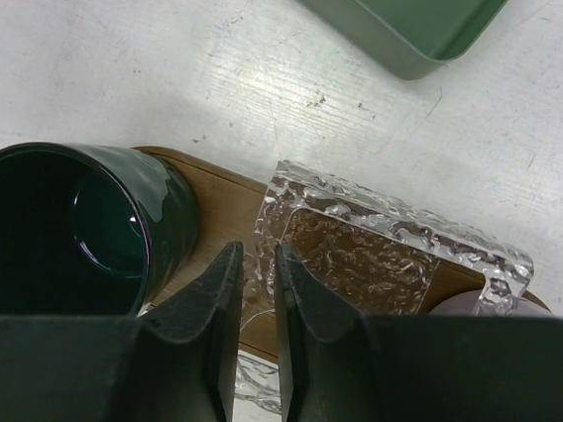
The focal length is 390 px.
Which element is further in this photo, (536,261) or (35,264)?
(536,261)

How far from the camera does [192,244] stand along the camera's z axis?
0.218 meters

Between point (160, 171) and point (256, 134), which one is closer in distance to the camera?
point (160, 171)

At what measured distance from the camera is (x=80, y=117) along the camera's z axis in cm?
25.4

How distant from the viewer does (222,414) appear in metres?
0.079

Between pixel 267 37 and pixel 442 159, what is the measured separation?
133mm

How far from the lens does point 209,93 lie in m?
0.247

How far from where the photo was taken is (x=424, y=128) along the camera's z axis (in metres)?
0.243

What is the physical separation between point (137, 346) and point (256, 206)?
19.4cm

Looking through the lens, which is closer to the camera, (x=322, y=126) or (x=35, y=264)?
(x=35, y=264)

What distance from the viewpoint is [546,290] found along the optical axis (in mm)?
252

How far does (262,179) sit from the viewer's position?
0.831ft

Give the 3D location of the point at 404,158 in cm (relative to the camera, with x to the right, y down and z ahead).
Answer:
(7.7, -3.3, 24.6)

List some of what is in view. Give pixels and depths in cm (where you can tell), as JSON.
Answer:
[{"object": "clear textured dish", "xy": [367, 255]}, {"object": "green mug", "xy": [60, 225], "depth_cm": 21.6}, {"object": "tray", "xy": [219, 200], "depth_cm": 23.0}]

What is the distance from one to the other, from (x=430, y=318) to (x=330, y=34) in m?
0.235

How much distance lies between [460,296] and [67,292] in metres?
0.210

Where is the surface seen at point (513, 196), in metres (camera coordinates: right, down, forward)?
(0.144, -0.009, 0.245)

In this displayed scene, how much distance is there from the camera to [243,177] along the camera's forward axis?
0.756ft
